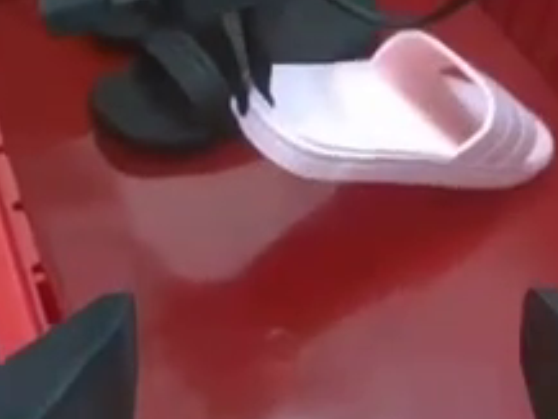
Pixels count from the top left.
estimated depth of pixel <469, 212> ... 58 cm
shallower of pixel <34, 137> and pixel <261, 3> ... Pixel <261, 3>
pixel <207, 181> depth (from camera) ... 59 cm
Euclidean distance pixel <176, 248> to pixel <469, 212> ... 20 cm
